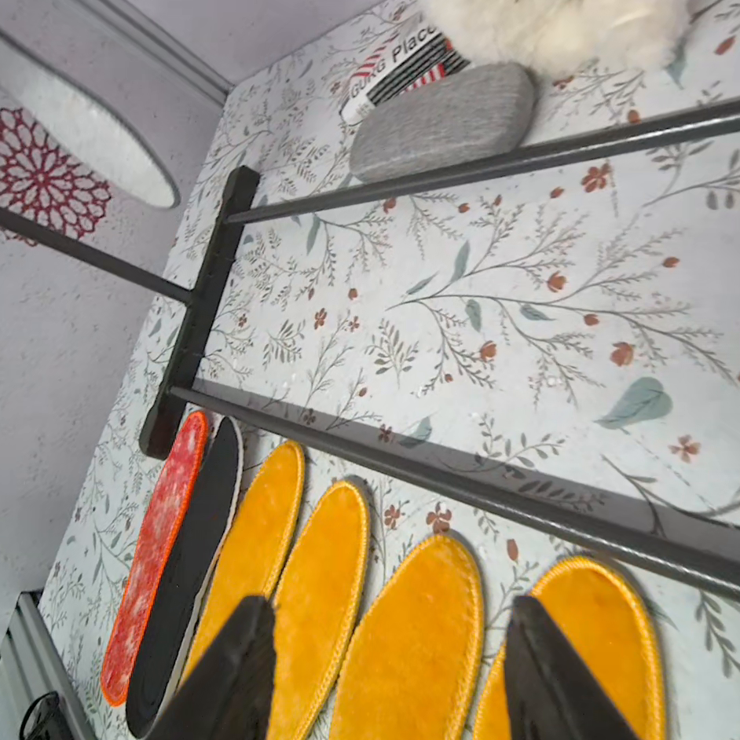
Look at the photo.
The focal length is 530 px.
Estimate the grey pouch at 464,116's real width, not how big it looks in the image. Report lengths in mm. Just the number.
60
